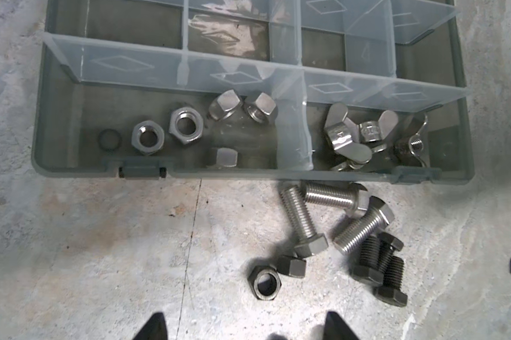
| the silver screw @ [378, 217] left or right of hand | Right |
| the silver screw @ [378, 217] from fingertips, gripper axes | 10.8 cm to the right, then 5.3 cm down, then 12.3 cm forward |
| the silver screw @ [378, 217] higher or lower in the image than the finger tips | Higher |
